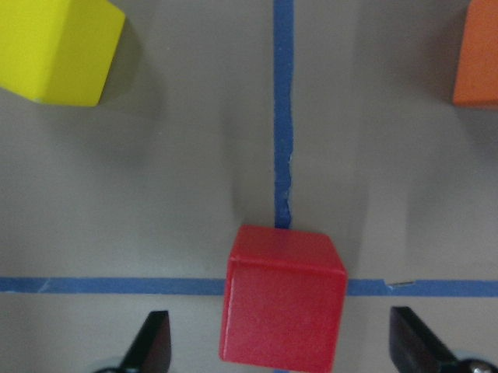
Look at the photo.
To switch this shot from landscape to portrait, suppose you rotate it a quarter turn to the right, clockwise. Would the red block at [288, 276] then sit below or above the yellow cube at [57, 43]? Answer: below
In a coordinate system for this image where y increases upward, would the red block at [288, 276] get a higher y value than the yellow cube at [57, 43]? Answer: no
If you subtract the horizontal image position of the yellow cube at [57, 43] from that of the red block at [288, 276], measured from the left edge, is the result positive? Answer: yes
If you pan a magnifier upward starting at the photo's bottom edge, which of the yellow cube at [57, 43] or the red block at [288, 276] does it pass over first? Answer: the red block
